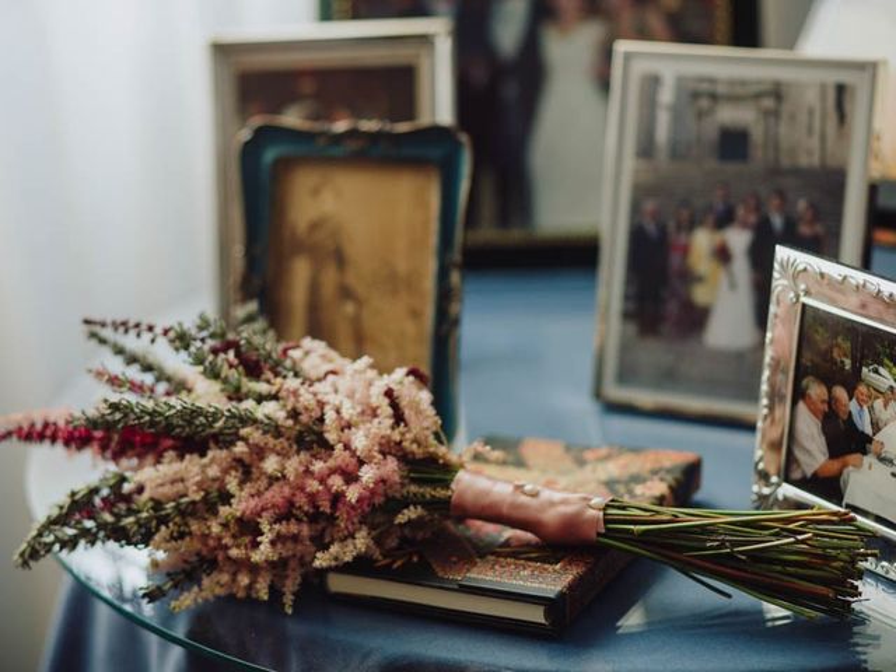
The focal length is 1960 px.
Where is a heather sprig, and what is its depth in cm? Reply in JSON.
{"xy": [177, 419], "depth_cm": 103.0}
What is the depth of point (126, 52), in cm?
154.0
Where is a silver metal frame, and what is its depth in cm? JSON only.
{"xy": [623, 189], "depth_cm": 126.0}
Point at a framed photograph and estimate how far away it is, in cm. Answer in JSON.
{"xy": [720, 210], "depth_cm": 123.3}
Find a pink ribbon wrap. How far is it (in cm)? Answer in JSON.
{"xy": [529, 508], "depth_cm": 103.5}
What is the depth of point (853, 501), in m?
1.03
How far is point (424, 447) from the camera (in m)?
1.05
